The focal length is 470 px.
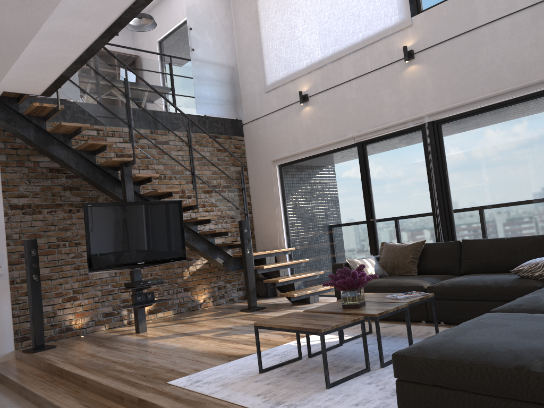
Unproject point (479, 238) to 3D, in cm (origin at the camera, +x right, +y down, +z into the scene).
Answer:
(226, 30, 513)

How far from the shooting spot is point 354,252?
6384mm

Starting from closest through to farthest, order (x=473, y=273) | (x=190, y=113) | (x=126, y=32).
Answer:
(x=473, y=273)
(x=190, y=113)
(x=126, y=32)

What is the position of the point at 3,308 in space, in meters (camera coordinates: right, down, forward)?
(-3.00, 1.08, 5.26)

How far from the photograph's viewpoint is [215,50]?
7.63 metres

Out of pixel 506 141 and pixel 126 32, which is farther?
pixel 126 32

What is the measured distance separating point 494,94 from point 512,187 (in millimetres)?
970

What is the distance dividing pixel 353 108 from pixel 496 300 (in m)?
3.28

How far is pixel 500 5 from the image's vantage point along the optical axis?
4777 mm

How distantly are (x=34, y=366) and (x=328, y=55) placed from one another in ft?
16.9

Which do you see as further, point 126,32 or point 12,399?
point 126,32

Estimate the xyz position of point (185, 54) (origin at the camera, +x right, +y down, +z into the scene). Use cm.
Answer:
(-170, -307, 924)

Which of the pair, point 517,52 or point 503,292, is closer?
point 503,292

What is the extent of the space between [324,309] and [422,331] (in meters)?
1.04

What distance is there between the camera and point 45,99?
5821 millimetres

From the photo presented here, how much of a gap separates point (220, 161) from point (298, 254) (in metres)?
1.91

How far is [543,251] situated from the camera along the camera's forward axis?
4107mm

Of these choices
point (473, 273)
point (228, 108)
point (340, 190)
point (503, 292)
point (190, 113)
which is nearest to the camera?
point (503, 292)

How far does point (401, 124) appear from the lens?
5.67 metres

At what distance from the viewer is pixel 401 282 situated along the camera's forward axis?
176 inches

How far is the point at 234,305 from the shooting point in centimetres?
697

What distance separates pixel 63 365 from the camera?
421cm

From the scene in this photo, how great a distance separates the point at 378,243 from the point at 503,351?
4.26 m
